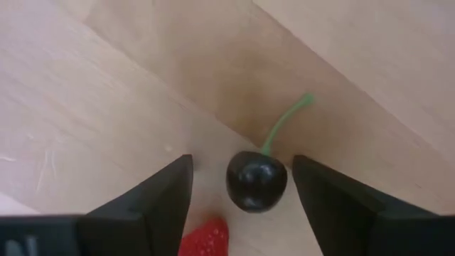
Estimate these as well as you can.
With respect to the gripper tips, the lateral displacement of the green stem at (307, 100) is 0.026 meters to the right.
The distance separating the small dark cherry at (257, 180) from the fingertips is 0.013 meters.
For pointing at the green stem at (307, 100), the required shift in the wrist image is up.
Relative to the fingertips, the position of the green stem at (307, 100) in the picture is higher.
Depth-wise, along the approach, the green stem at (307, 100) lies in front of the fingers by 0.008 meters.
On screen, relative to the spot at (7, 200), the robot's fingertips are higher.
